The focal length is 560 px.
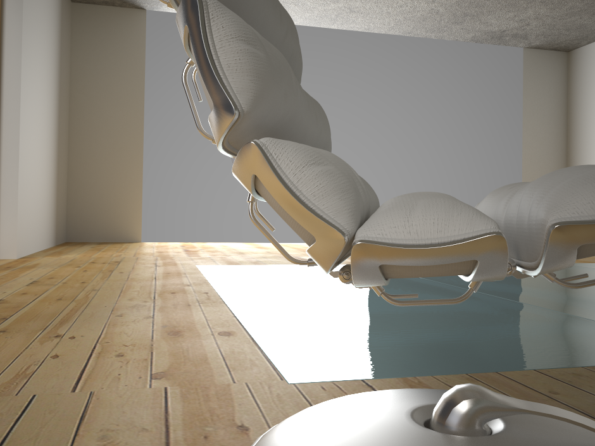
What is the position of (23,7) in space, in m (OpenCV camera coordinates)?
(-1.80, -1.42, 3.63)

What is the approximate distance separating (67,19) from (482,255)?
5.87m

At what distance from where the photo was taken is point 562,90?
711 centimetres

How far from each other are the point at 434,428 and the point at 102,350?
2.84 ft

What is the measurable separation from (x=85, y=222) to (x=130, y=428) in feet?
17.2

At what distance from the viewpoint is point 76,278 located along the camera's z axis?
2.68m

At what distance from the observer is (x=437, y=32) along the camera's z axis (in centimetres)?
642

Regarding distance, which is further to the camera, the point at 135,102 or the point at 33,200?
the point at 135,102

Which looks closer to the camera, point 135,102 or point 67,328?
point 67,328

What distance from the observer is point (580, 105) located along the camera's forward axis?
22.7ft

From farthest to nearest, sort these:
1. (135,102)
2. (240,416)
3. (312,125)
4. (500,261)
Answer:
(135,102)
(240,416)
(312,125)
(500,261)

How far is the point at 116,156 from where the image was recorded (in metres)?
5.78

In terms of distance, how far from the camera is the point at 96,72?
5.71m

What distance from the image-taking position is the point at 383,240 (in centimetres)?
46

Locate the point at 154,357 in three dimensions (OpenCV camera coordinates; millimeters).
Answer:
(-317, 298, 1250)

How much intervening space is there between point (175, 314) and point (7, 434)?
3.20 ft

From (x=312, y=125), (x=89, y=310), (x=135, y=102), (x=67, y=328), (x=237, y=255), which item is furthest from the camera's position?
(x=135, y=102)

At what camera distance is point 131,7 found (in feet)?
18.9

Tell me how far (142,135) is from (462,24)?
369cm

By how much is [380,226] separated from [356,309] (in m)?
1.49

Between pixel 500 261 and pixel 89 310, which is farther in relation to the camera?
pixel 89 310

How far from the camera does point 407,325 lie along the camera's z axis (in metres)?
1.67

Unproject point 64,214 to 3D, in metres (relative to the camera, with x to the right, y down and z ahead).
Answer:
(-2.32, -0.09, 5.58)
